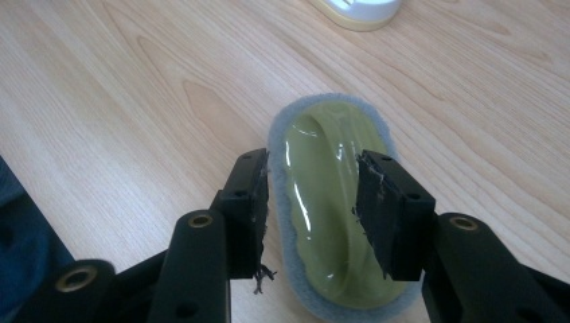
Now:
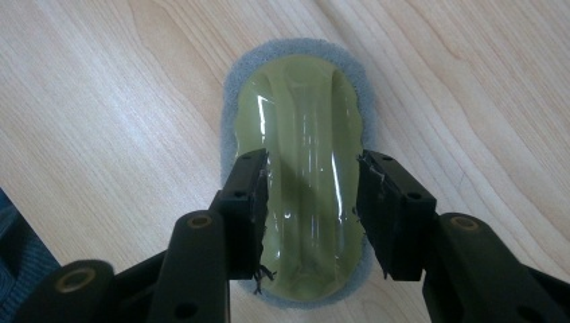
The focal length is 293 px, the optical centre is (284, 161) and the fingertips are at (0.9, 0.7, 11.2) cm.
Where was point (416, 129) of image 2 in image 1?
[426, 155]
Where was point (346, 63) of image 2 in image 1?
[361, 106]
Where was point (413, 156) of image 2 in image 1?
[430, 176]
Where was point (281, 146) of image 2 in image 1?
[321, 172]
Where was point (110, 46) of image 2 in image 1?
[169, 119]
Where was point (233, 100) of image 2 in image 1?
[278, 142]
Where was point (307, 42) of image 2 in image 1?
[329, 95]
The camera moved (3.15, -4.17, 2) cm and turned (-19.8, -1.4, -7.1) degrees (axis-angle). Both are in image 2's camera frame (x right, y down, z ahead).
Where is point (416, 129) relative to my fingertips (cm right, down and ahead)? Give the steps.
Same point in image 1: (426, 155)
Lens distortion: small
Without the rotation = (426, 155) rotated by (19.8, 1.4, 7.1) degrees = (450, 68)
Shift in y = 68 − 129 = -61 px
Pixels from centre = 68 − 161 = -93 px
Depth = (focal length × move down − pixels from centre × move ahead) / shift = (293 × (-4.17) − (-93) × 2) / (-61) = (-1221.81 − (-186)) / (-61) = -1035.81 / (-61) = 17.0 cm
Right of the camera = (x − centre x) × depth / focal length = (416 − 284) × 17.0 / 293 = 7.7 cm
Down from the camera = (y − centre y) × depth / focal length = (129 − 161) × 17.0 / 293 = -1.9 cm
Offset = (right, down, depth) − fingertips = (7.7, -1.9, 17.0) − (0.9, 0.7, 11.2) = (6.8, -2.6, 5.8) cm
Between the fingers? no
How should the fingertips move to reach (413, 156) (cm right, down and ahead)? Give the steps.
Same point in image 1: (430, 176)
Lens distortion: small
Without the rotation = (430, 176) rotated by (19.8, 1.4, 7.1) degrees = (447, 92)
Shift in y = 92 − 156 = -64 px
Pixels from centre = 92 − 161 = -69 px
Depth = (focal length × move down − pixels from centre × move ahead) / shift = (293 × (-4.17) − (-69) × 2) / (-64) = (-1221.81 − (-138)) / (-64) = -1083.81 / (-64) = 16.9 cm
Right of the camera = (x − centre x) × depth / focal length = (413 − 284) × 16.9 / 293 = 7.4 cm
Down from the camera = (y − centre y) × depth / focal length = (156 − 161) × 16.9 / 293 = -0.3 cm
Offset = (right, down, depth) − fingertips = (7.4, -0.3, 16.9) − (0.9, 0.7, 11.2) = (6.5, -1.0, 5.7) cm
Between the fingers? no
